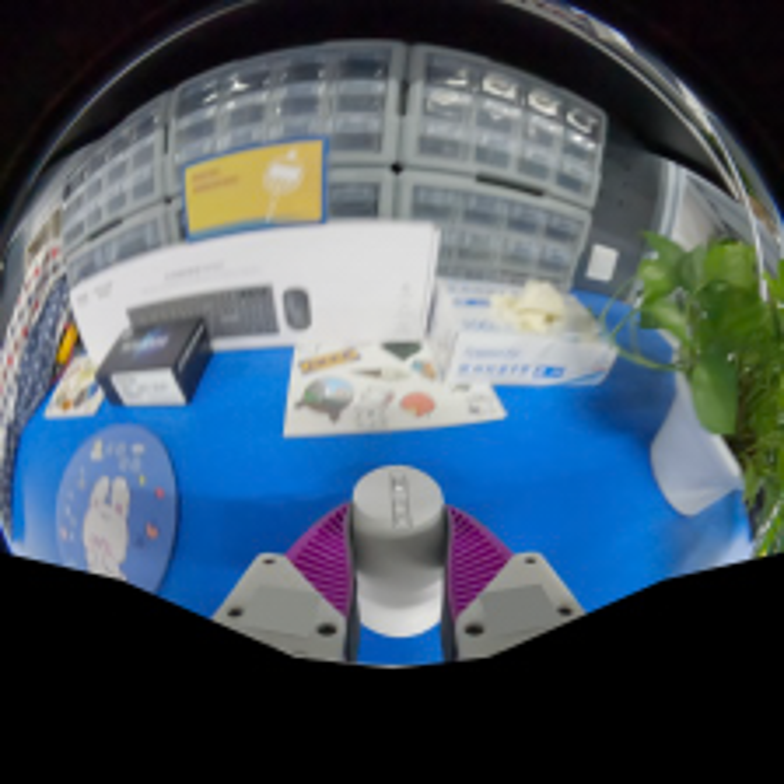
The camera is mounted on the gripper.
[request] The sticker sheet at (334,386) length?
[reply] 204mm
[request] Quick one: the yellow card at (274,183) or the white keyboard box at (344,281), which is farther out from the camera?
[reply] The white keyboard box
